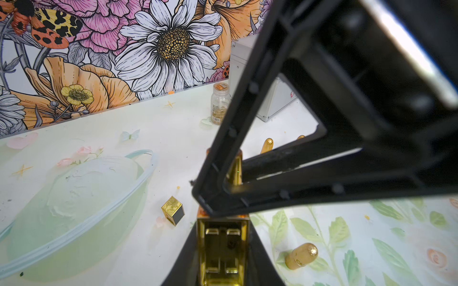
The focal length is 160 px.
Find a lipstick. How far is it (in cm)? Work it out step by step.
Pixel: (222, 247)
Edges: (197, 246), (247, 246)
Size in the image = 247 - 197 = 50 px
True size ~ 2.3 cm
Distance = focal length * true size / size in the image = 160 * 2.3 / 50 = 7.4 cm
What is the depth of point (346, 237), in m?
0.269
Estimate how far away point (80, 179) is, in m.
0.311
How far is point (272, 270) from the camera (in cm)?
6.1
